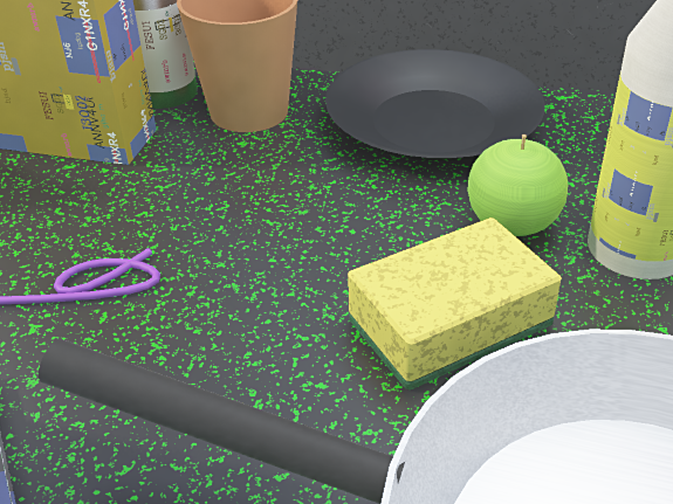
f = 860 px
Prompt: Please tell me the depth of the plate @ (434, 103) as seen from the camera.
a. 717 mm
b. 511 mm
c. 1004 mm
Response: a.

Prompt: Of the sponge @ (451, 301) and the cup @ (242, 50), which sits deeper in the scene?
a. the sponge
b. the cup
Response: b.

Prompt: How far is the point at (544, 139) from me, looking through this camera?
a. 677 mm
b. 221 mm
c. 1186 mm
d. 386 mm
Response: a.

Prompt: Work out how far the sponge @ (451, 301) is from the plate @ (434, 103).
a. 284 mm
b. 612 mm
Response: a.

Prompt: How far from the cup @ (242, 50) is the point at (546, 178)?
a. 139 mm
b. 246 mm
c. 45 mm
d. 79 mm
Response: b.

Prompt: What's nearer the camera in this picture, the point at (196, 368) or the point at (96, 87)?
a. the point at (96, 87)
b. the point at (196, 368)
Response: b.

Prompt: how far is the point at (428, 502) from the point at (196, 368) in real life
a. 164 mm
b. 300 mm
Response: a.

Prompt: Tell me the distance between the camera and the point at (128, 70).
a. 983 mm
b. 270 mm
c. 638 mm
d. 415 mm
Response: c.

